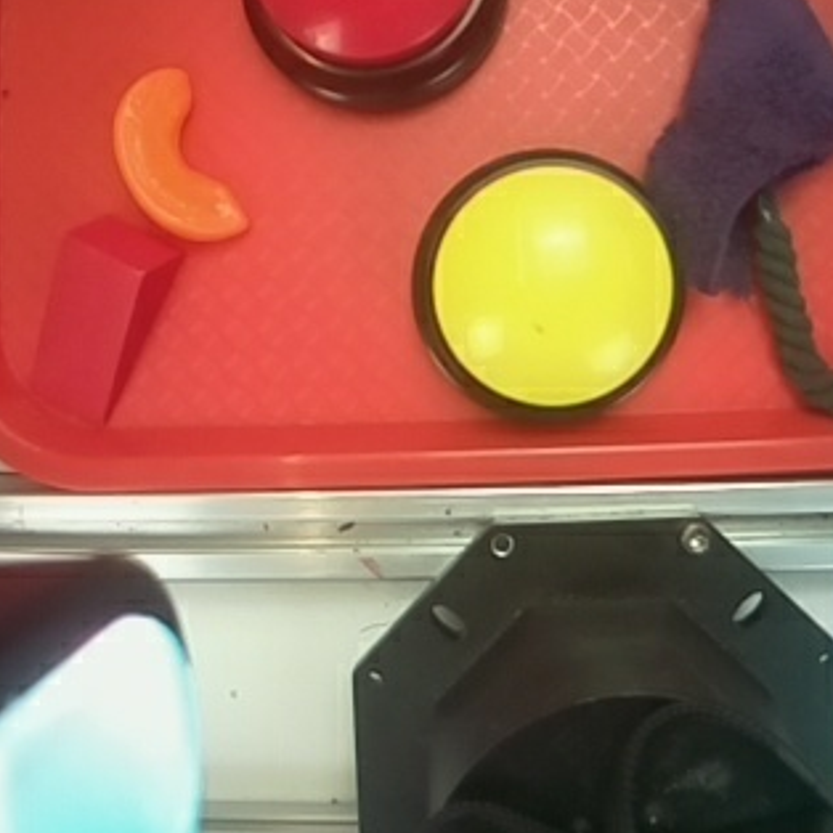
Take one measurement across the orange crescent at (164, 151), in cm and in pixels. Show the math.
True size ≈ 5.5 cm
Opposite edges: (136, 84), (203, 242)
Apparent size = √((203 − 136)² + (242 − 84)²) = 172 px
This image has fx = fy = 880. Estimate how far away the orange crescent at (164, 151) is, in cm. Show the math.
Distance from the camera = focal length × true size ÷ apparent size = 880 × 5.5 ÷ 172 = 28.1 cm
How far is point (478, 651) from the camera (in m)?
0.26
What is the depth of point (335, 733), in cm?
28.1
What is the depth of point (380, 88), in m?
0.28
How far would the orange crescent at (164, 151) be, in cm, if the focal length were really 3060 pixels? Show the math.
Distance from the camera = focal length × true size ÷ apparent size = 3060 × 5.5 ÷ 172 = 97.8 cm
